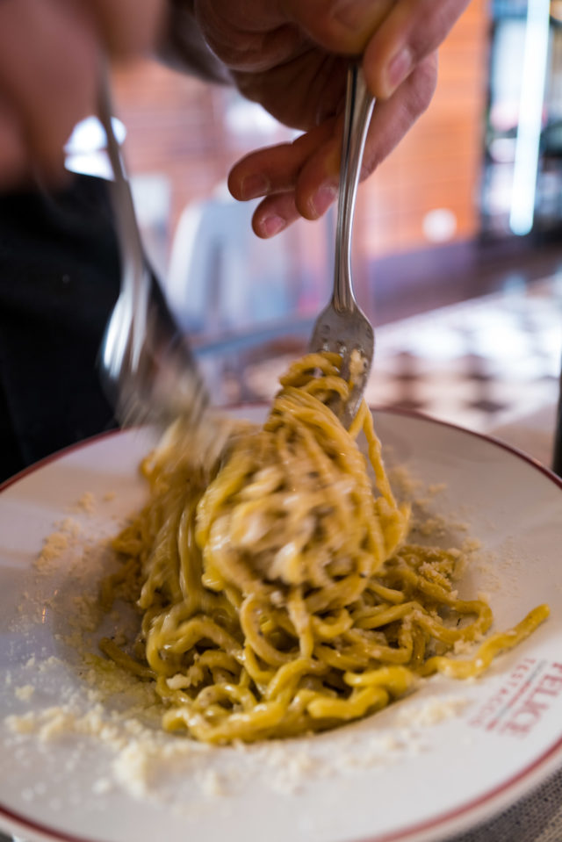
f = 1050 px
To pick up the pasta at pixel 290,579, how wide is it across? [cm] Approx. 15.0 cm.
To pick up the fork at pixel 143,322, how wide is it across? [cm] Approx. 2.6 cm.
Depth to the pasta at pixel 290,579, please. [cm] Approx. 40.8 cm.
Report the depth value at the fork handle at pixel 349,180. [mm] Approx. 449 mm.
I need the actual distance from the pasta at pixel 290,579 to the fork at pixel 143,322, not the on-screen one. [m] Approx. 0.120 m.
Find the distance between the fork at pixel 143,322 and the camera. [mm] Approx. 430 mm.
